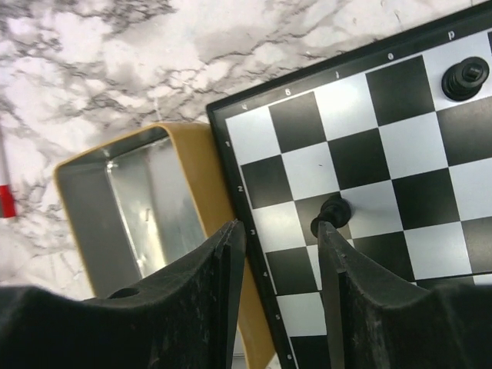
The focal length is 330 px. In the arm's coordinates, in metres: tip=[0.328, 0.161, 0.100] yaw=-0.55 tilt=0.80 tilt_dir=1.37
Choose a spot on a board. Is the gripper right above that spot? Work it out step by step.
Board: at (473, 180)
Going straight down, the gripper lands at: (320, 202)
Error right in the image ≈ 0.087 m
Error up in the image ≈ 0.017 m
Image right, in the arm's axes = (cos(yaw), sin(yaw)) = (cos(-0.55), sin(-0.55)) = (0.853, -0.523)
Image up, in the arm's axes = (-sin(yaw), cos(yaw)) = (0.523, 0.853)
Move = error right × image right + error up × image up = 0.087 × (0.853, -0.523) + 0.017 × (0.523, 0.853) = (0.083, -0.031) m
New position = tip + move = (0.328, 0.161) + (0.083, -0.031) = (0.411, 0.130) m
Distance to move = √(0.083² + (-0.031)²) = 0.089 m
Lined up (within 0.02 m)? 0.089 ≥ 0.02, so no
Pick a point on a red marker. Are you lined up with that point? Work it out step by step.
Red marker: at (3, 199)
Going straight down, the gripper lands at: (320, 202)
Error right in the image ≈ -0.334 m
Error up in the image ≈ -0.015 m
Image right, in the arm's axes = (cos(yaw), sin(yaw)) = (cos(-0.55), sin(-0.55)) = (0.853, -0.523)
Image up, in the arm's axes = (-sin(yaw), cos(yaw)) = (0.523, 0.853)
Move = error right × image right + error up × image up = -0.334 × (0.853, -0.523) + (-0.015) × (0.523, 0.853) = (-0.293, 0.162) m
New position = tip + move = (0.328, 0.161) + (-0.293, 0.162) = (0.035, 0.323) m
Distance to move = √((-0.293)² + 0.162²) = 0.335 m
Lined up (within 0.02 m)? 0.335 ≥ 0.02, so no
